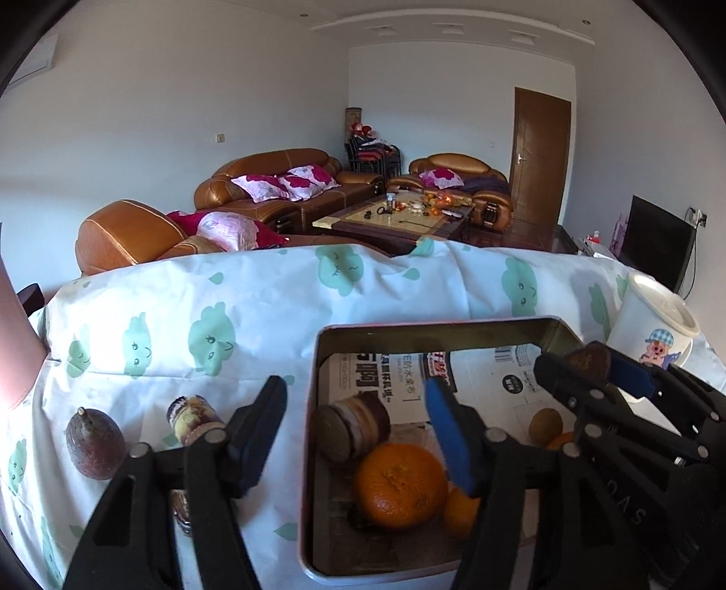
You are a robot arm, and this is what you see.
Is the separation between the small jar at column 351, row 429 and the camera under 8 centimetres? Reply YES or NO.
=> NO
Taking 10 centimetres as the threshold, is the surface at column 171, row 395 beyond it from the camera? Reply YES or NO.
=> YES
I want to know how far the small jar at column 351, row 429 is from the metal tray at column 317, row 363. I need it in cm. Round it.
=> 5
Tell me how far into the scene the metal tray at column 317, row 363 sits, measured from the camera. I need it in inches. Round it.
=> 6
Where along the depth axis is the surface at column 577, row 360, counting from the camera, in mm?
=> 108
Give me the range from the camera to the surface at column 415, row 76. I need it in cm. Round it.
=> 297
